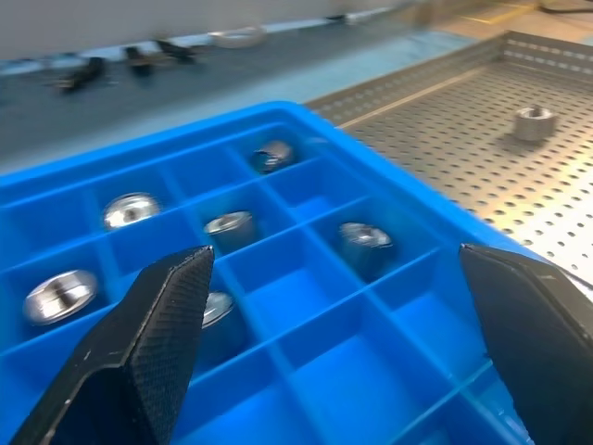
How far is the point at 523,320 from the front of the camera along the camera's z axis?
7.3 centimetres

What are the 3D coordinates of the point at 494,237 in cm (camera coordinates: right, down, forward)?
(9.2, 0.7, 16.9)

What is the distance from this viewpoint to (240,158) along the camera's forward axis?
10.45 inches

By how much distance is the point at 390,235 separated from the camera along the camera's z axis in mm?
218

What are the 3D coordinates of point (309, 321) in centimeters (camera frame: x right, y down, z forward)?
(0.5, 4.5, 16.5)

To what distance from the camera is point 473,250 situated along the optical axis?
94 mm

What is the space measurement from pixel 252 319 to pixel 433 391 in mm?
83

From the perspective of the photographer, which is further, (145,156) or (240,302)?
(145,156)

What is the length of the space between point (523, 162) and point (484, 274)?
0.293 m

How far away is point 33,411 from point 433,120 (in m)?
0.416

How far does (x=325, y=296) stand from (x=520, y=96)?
0.395 meters

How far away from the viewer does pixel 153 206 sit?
0.770 feet

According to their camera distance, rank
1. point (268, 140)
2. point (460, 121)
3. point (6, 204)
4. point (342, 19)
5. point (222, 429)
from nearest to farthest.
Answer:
point (222, 429)
point (6, 204)
point (268, 140)
point (460, 121)
point (342, 19)

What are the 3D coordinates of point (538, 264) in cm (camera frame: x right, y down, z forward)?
(5.2, 0.9, 7.7)

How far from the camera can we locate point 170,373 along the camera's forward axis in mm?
72

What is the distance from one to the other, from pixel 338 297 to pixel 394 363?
0.142ft

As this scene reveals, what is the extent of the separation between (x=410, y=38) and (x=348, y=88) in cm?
32.3

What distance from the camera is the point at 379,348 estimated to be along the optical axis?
0.174 metres

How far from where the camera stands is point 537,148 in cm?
34.1

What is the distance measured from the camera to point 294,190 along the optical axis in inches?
10.17

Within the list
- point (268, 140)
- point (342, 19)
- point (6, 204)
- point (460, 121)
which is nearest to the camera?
point (6, 204)

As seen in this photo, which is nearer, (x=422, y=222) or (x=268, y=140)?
(x=422, y=222)
